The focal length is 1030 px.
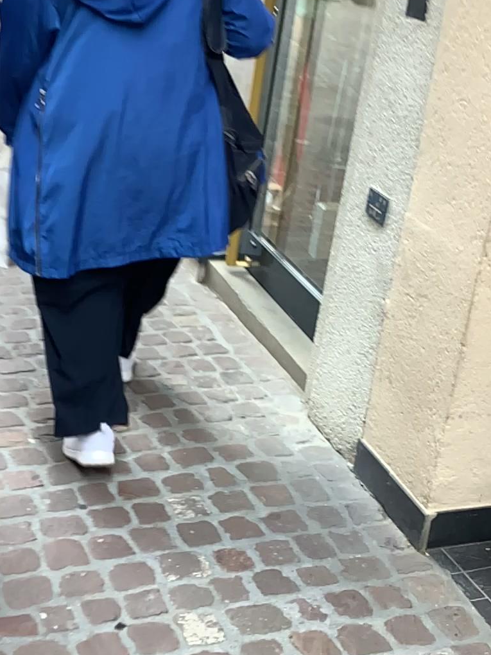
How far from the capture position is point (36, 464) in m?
2.60

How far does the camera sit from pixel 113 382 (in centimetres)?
262

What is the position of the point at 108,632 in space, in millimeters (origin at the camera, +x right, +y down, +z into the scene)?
(-265, 592, 2008)

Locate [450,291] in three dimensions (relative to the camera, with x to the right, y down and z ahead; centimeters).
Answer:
(46, -8, 230)

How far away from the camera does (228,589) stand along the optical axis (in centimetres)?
218

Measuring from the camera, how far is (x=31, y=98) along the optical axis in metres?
2.45

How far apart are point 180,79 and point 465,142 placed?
69 cm

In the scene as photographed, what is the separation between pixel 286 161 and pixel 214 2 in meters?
1.44

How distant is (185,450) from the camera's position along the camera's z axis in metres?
2.75

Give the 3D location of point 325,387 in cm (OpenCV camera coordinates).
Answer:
(22, 17, 282)

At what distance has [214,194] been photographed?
102 inches

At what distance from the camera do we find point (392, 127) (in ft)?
8.29

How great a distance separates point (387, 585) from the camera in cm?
224

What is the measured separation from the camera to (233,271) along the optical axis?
13.2 feet
